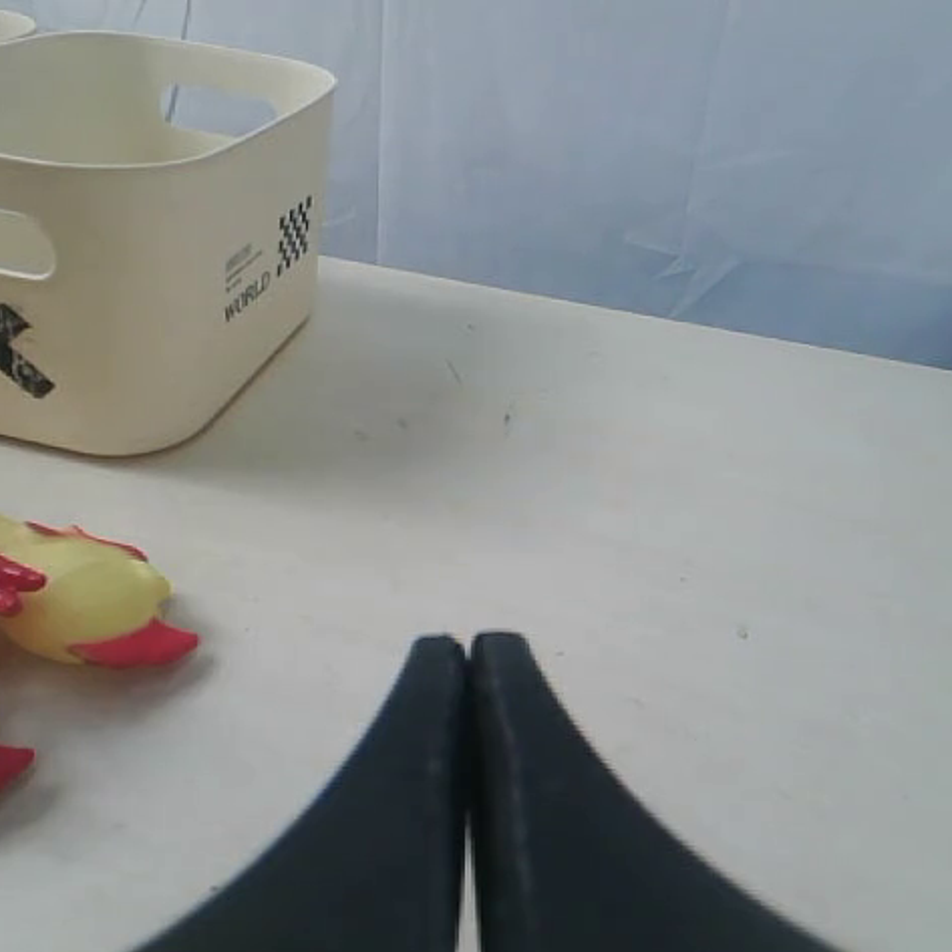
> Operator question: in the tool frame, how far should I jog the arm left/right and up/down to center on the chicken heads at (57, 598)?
The gripper should go 0.132 metres left and 0.090 metres down.
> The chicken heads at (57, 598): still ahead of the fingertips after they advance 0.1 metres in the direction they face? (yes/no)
yes
